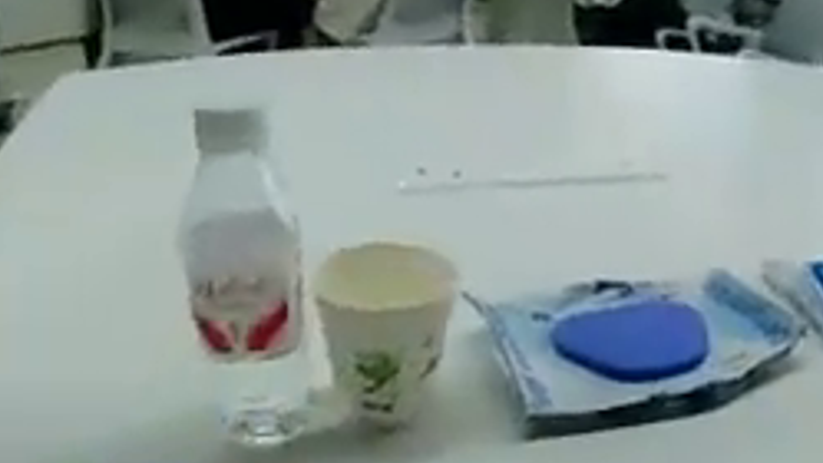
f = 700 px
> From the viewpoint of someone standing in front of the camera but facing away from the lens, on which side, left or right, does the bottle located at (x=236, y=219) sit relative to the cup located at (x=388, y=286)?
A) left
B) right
A
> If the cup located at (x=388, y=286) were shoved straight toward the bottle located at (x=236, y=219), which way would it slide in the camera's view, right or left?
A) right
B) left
B
